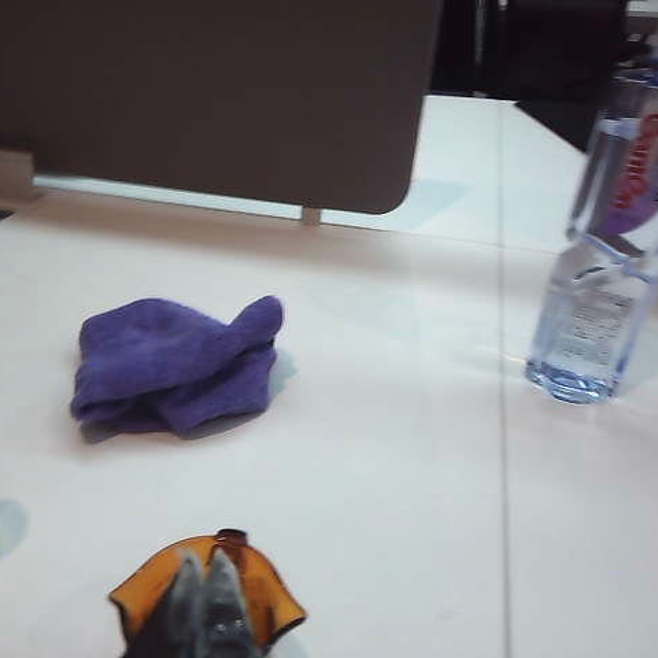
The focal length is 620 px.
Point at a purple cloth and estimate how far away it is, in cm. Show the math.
Position in the image: (163, 366)
Edges: (80, 367), (272, 363)
Size in pixels = sqrt((272 - 80)**2 + (367 - 363)**2) = 192 px
Real size ~ 12.3 cm
Depth = focal length * real size / size in pixels = 620 * 12.3 / 192 = 39.7 cm
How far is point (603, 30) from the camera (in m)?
2.34
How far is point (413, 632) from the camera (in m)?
0.28
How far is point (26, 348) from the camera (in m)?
0.47
